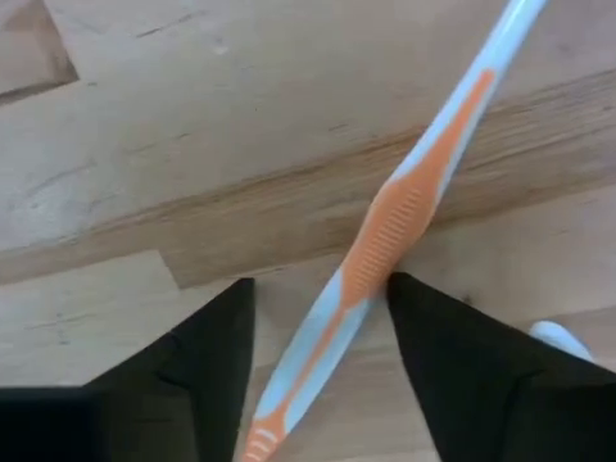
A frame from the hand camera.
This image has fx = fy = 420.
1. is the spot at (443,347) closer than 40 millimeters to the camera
nope
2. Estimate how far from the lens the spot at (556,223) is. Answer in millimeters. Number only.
94
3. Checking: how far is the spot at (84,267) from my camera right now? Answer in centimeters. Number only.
10.3
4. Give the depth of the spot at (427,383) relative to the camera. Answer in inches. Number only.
3.7
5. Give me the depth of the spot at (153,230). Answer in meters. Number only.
0.098
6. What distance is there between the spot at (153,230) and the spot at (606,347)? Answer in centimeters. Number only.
11.7
